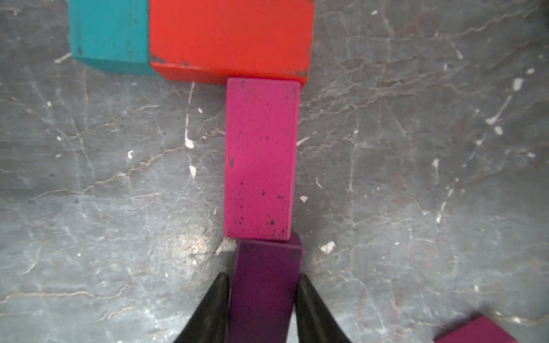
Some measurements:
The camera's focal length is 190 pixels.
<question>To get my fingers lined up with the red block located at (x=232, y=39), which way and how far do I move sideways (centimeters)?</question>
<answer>left by 1.2cm</answer>
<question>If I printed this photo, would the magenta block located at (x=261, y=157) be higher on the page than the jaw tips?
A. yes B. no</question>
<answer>A.</answer>
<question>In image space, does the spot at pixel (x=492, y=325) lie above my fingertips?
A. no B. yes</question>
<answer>A.</answer>
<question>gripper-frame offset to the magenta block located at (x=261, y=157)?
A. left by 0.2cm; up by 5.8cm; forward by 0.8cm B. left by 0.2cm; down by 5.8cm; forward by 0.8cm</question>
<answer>A.</answer>
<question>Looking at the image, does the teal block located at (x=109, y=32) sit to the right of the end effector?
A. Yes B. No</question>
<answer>B.</answer>
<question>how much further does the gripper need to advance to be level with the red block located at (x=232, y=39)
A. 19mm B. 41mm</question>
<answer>A.</answer>
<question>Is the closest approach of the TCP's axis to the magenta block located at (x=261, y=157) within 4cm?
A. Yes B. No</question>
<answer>B.</answer>
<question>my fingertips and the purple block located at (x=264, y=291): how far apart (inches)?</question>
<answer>0.5in</answer>
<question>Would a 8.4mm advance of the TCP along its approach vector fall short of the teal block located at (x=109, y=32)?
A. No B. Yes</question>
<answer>B.</answer>
